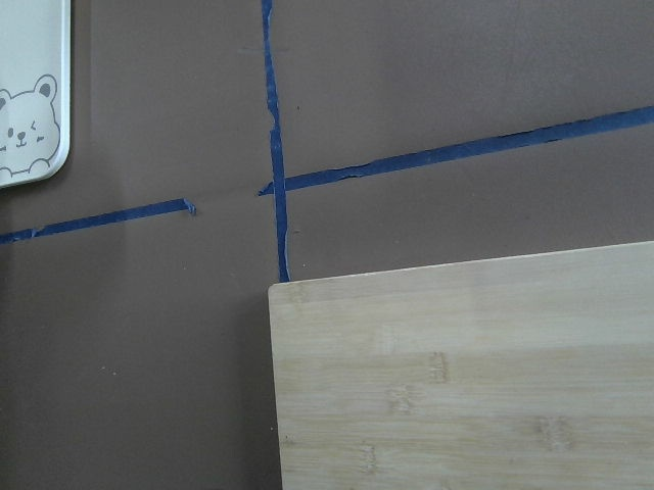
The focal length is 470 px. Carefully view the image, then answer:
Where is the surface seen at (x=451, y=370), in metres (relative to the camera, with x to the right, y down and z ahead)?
(0.076, 0.078, 0.289)

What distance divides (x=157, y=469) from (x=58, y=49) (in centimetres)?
40.9

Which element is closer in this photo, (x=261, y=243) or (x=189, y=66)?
(x=261, y=243)

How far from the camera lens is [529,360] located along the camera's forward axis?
273 millimetres

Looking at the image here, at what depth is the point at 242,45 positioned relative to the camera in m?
0.388

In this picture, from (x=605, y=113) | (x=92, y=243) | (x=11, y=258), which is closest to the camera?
(x=605, y=113)

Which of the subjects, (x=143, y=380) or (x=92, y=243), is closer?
(x=143, y=380)

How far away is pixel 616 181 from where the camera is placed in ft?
0.915

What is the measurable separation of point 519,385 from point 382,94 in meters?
0.213

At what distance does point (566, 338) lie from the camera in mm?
267

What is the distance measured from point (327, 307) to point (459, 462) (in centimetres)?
12.5

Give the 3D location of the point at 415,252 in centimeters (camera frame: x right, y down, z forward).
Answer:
(6.0, 0.6, 32.0)

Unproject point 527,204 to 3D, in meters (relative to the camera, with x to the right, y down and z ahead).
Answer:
(0.126, -0.024, 0.296)

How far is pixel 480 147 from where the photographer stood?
310 mm

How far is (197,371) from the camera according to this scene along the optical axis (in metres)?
0.379

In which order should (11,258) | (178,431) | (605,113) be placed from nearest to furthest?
(605,113), (178,431), (11,258)

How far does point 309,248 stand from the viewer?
0.351 m

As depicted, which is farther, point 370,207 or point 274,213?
point 274,213

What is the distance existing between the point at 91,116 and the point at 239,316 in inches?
9.81

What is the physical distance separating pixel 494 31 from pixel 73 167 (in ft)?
1.268

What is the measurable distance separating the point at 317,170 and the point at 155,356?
0.207 m

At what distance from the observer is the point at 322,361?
1.051ft

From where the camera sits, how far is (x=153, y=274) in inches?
15.92
